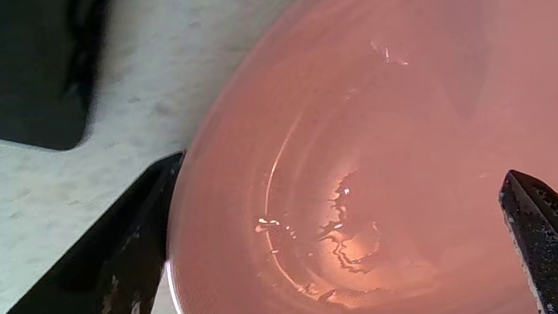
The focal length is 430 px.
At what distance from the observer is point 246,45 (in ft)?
0.39

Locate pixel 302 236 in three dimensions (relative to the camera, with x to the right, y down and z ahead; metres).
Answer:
(0.008, 0.027, 0.144)

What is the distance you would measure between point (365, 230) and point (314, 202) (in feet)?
0.09

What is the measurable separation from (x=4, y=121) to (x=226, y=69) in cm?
5.7

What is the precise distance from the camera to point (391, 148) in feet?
0.46

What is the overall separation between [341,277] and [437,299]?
0.05 meters

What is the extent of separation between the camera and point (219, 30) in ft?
0.38

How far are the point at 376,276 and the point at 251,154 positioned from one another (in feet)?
0.25

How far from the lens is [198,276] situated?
0.12 meters

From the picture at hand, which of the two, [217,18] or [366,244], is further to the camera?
[366,244]

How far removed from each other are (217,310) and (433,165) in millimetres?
88

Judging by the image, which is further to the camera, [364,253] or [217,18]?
[364,253]

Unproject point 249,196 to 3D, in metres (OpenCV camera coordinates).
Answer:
(-0.009, 0.012, 0.128)

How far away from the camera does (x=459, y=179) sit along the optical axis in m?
0.15

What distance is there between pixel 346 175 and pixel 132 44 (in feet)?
0.24

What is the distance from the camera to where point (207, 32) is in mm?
115

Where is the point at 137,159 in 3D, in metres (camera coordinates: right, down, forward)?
(-0.042, 0.001, 0.130)

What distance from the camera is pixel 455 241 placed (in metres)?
0.17

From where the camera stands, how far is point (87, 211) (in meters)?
0.14

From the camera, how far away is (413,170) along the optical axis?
0.15m
